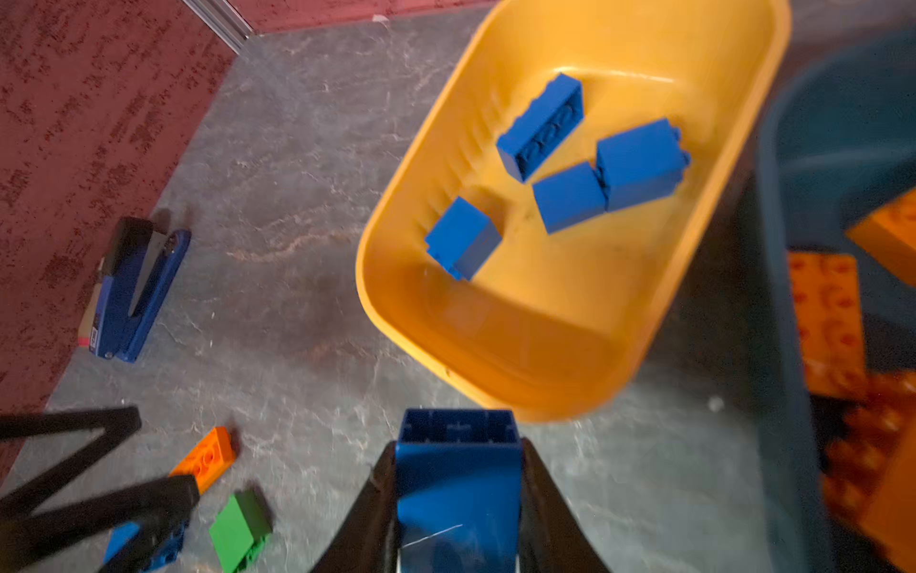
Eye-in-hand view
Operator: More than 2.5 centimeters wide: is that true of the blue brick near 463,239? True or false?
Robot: true
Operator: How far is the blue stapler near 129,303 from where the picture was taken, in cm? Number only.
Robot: 36.1
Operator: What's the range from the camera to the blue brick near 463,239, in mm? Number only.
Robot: 214
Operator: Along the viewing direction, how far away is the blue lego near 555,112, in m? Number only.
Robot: 0.215
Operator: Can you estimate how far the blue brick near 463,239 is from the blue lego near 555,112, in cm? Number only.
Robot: 10.1
